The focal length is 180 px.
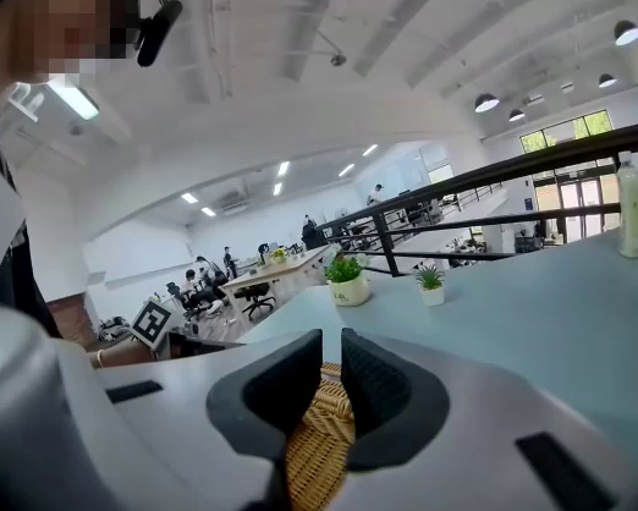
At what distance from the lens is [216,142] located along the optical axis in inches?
84.73

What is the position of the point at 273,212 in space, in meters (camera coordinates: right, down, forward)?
(-1.306, -1.211, 5.059)

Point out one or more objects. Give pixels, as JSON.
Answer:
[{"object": "wicker box", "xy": [309, 460]}]

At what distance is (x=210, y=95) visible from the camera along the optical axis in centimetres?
190.6

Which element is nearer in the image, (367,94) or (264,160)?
(264,160)

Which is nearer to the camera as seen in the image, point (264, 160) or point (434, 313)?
point (434, 313)

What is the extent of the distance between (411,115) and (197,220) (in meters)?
6.028

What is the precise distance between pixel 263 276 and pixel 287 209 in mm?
3633

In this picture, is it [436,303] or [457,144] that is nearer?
[436,303]

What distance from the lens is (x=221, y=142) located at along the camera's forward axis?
2.172m

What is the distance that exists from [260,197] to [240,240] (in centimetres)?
132.4

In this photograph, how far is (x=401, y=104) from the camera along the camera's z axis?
298.2 centimetres

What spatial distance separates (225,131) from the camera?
2168mm

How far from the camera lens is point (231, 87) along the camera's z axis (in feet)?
6.484

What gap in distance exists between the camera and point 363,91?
107.37 inches

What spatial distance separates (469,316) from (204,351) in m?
0.451

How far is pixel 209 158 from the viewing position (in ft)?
7.053

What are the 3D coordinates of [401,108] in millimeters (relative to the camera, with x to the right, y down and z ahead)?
(1725, -3130, 2987)
